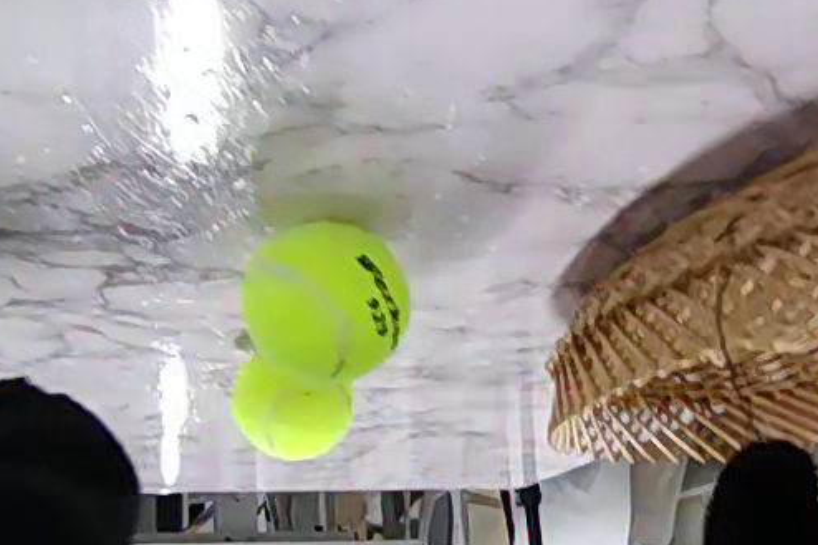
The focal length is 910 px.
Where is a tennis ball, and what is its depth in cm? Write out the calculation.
Pixel: (323, 289)
Endpoints: (242, 302), (408, 302)
Span in pixels = 408 - 242 = 166 px
Actual span: about 6.3 cm
Distance = focal length * actual span / span in pixels = 910 * 6.3 / 166 = 34.5 cm
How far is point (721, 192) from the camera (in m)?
0.363
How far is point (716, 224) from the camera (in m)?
0.348
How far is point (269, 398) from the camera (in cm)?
46.5
